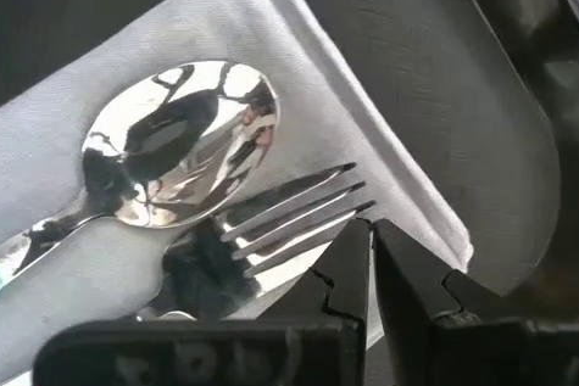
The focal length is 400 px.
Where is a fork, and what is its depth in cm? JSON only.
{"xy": [255, 246], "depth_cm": 11.7}
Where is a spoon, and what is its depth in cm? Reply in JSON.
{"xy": [179, 136], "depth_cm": 10.8}
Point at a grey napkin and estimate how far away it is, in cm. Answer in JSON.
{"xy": [237, 17], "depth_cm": 11.3}
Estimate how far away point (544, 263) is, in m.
0.141
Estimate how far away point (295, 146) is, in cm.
11.9
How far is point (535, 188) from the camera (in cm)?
14.0
